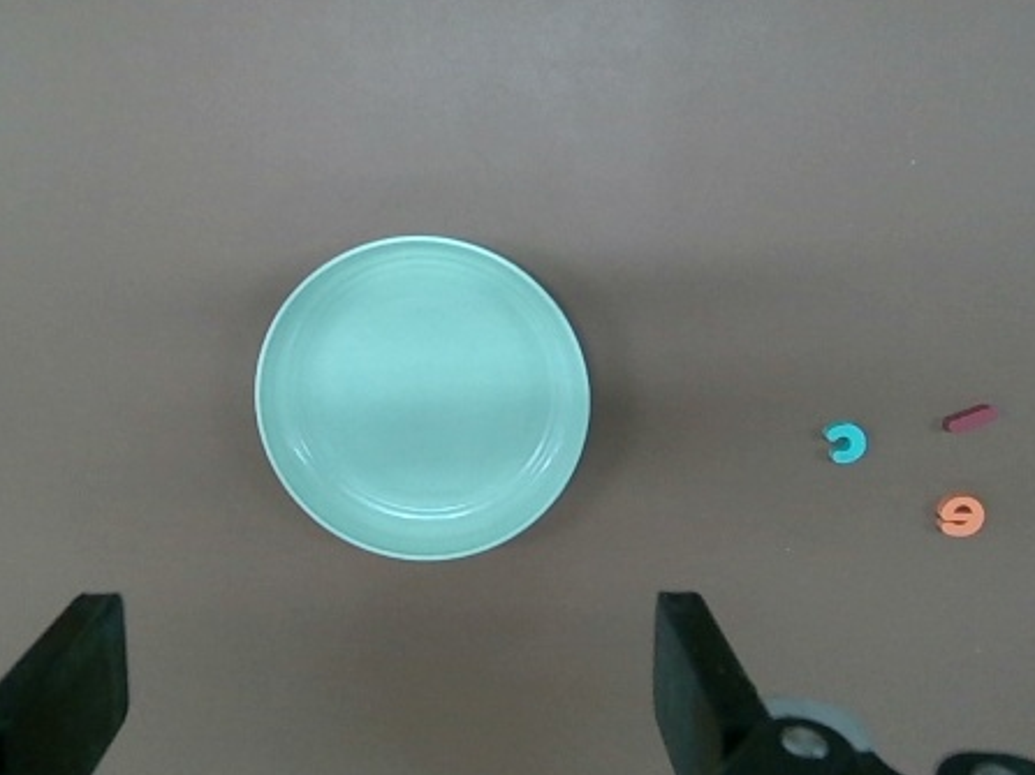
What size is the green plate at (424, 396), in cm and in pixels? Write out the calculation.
Actual size ≈ 19.6 cm
Opposite edges: (305, 280), (539, 514)
Size in pixels = √((539 − 305)² + (514 − 280)²) = 331 px
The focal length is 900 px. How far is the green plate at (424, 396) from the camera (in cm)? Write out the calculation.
Depth = focal length × actual size / size in pixels = 900 × 19.6 / 331 = 53.3 cm
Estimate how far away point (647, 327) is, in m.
0.536
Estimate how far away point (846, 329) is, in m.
0.527
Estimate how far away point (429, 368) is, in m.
0.544
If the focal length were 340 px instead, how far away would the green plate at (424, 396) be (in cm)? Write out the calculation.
Depth = focal length × actual size / size in pixels = 340 × 19.6 / 331 = 20.1 cm
